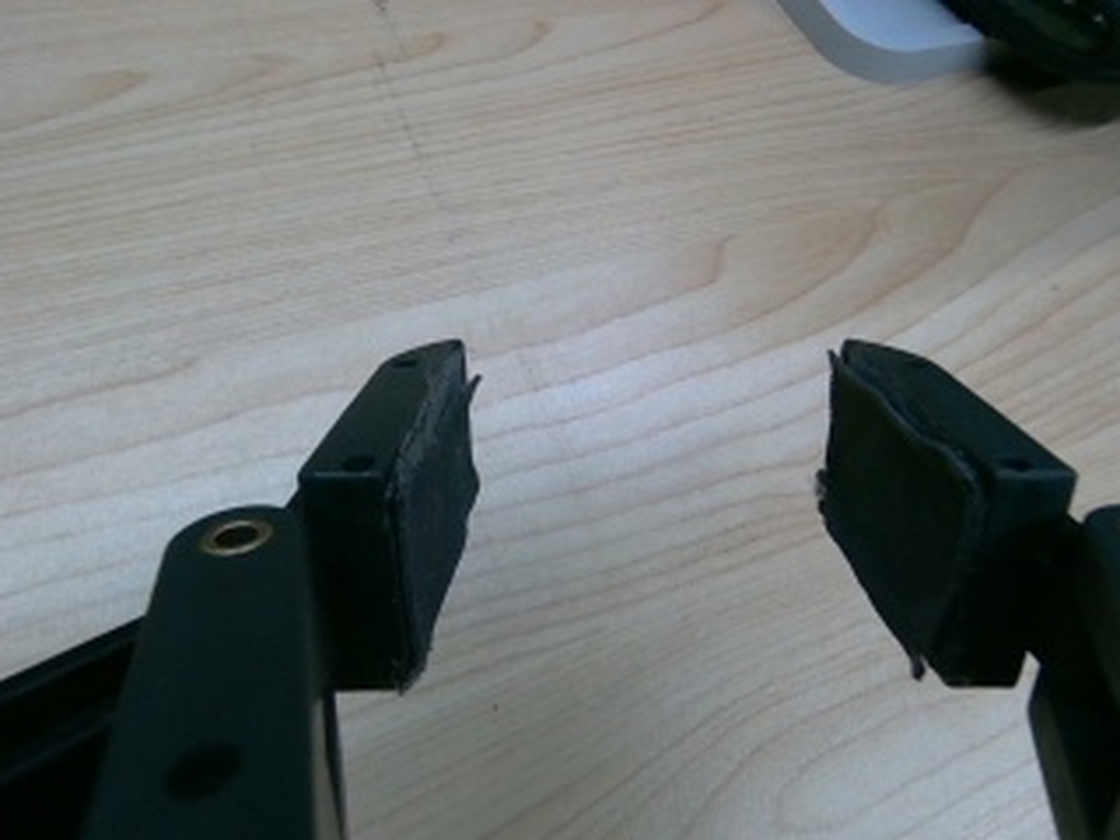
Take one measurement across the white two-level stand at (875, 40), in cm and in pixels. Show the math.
Real size: about 5.9 cm
Endpoints: (810, 40), (981, 40)
Size in pixels = 981 - 810 = 171 px
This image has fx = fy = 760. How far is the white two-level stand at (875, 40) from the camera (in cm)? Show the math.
Distance from the camera = focal length * real size / size in pixels = 760 * 5.9 / 171 = 26.2 cm
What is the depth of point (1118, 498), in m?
0.187
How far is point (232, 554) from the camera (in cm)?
7.1
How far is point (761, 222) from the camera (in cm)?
21.3
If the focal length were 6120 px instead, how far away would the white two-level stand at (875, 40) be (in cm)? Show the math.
Distance from the camera = focal length * real size / size in pixels = 6120 * 5.9 / 171 = 211.2 cm
